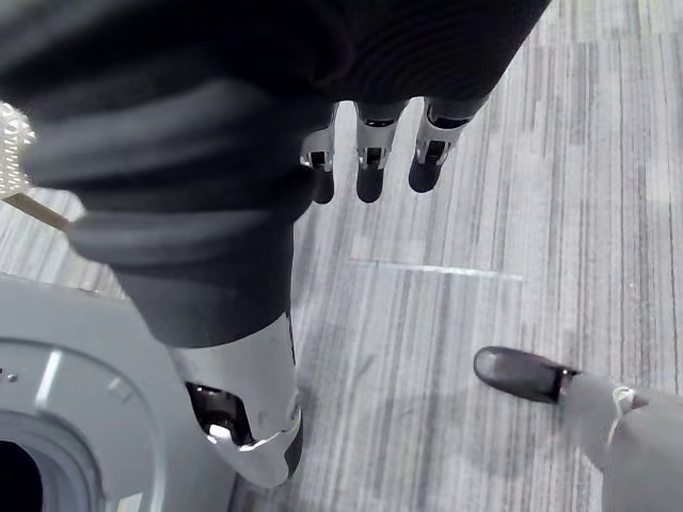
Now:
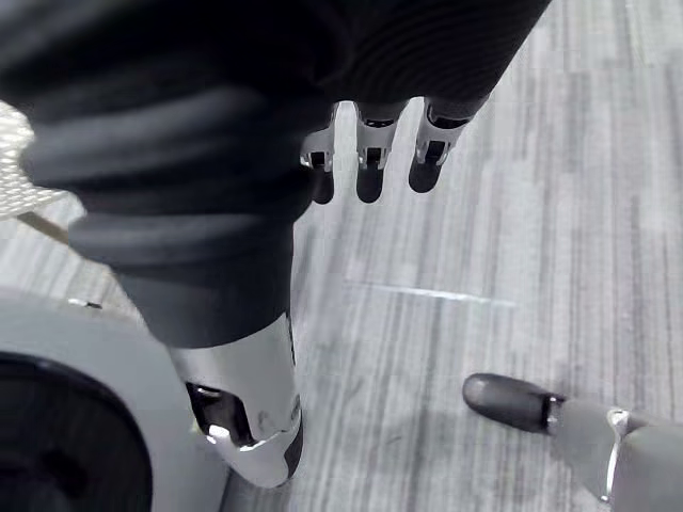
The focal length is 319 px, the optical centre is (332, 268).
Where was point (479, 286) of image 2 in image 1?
[488, 261]
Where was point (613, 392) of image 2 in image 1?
[619, 358]
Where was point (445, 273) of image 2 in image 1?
[453, 249]
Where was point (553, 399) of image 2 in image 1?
[565, 372]
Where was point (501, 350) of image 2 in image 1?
[510, 322]
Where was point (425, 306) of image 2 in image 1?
[434, 282]
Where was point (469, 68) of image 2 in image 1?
on the gripper
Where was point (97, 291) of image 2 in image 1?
[89, 277]
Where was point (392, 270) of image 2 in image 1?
[399, 247]
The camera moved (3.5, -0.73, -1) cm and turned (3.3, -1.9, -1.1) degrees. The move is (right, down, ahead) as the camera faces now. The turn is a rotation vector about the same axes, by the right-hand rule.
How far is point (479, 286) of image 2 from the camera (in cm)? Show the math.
In image 1: (488, 261)
Lens distortion: small
Without the rotation = (488, 261) rotated by (-3.3, 1.9, 1.1) degrees = (501, 283)
Disparity in x = 501 - 479 = 22 px
Pixels from centre = 501 - 332 = 169 px
Depth = (focal length × move right - pixels from centre × move ahead) / disparity = (319 × 3.5 - 169 × (-1)) / 22 = (1116.5 - (-169)) / 22 = 1285.5 / 22 = 58.4 cm
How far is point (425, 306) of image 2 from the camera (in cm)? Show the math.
In image 1: (434, 282)
Lens distortion: small
Without the rotation = (434, 282) rotated by (-3.3, 1.9, 1.1) degrees = (446, 303)
Disparity in x = 446 - 425 = 21 px
Pixels from centre = 446 - 332 = 114 px
Depth = (focal length × move right - pixels from centre × move ahead) / disparity = (319 × 3.5 - 114 × (-1)) / 21 = (1116.5 - (-114)) / 21 = 1230.5 / 21 = 58.6 cm
